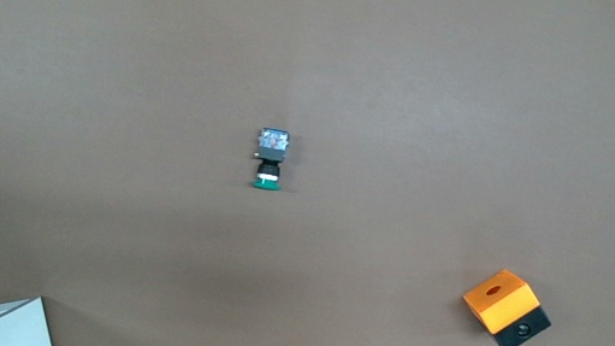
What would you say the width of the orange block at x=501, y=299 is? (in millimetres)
roughly 74 mm
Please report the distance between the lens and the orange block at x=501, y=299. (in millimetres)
I'd estimate 588 mm.
